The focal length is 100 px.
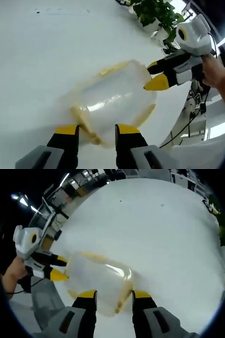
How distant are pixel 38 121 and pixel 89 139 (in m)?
0.104

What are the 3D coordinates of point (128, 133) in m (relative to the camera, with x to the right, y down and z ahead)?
(0.018, 0.050, 0.090)

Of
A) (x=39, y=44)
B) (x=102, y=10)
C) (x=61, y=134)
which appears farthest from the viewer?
(x=102, y=10)

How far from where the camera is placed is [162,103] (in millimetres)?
322

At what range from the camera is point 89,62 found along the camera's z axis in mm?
228

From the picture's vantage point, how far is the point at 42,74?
0.523ft

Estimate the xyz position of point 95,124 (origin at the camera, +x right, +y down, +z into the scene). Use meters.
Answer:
(-0.032, 0.079, 0.179)

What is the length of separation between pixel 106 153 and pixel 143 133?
118 millimetres

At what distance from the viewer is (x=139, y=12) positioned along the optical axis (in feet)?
1.494

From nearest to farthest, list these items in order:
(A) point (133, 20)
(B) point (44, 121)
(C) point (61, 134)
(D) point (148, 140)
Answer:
(C) point (61, 134)
(B) point (44, 121)
(D) point (148, 140)
(A) point (133, 20)

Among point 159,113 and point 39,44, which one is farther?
point 159,113

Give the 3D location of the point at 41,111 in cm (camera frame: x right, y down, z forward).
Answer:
(-12.9, 5.2, 13.8)

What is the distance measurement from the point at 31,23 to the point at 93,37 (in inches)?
8.38

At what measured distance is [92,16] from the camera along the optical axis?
305 mm

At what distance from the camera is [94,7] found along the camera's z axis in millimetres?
340

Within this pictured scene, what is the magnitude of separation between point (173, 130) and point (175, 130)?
0.079 metres

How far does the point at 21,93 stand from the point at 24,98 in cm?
1.4

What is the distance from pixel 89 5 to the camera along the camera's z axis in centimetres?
32.9

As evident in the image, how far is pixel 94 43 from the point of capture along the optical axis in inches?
10.07

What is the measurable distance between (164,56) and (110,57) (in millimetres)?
391

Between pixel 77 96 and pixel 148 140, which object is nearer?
pixel 77 96

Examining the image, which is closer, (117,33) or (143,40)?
(117,33)

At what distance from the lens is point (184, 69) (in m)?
0.140
